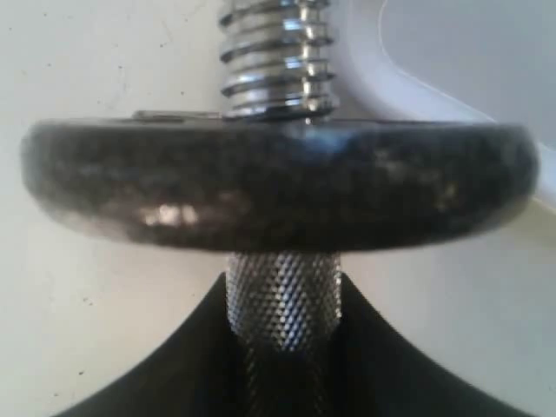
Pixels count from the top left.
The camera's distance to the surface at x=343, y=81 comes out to 13cm.
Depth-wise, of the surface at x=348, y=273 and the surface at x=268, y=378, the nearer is the surface at x=268, y=378.
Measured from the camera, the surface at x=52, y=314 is 14cm away.
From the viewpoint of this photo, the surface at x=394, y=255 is 15cm away.
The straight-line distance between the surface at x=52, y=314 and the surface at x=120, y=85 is 8cm.
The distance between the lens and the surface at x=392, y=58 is 14cm.
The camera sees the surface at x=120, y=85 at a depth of 14cm.
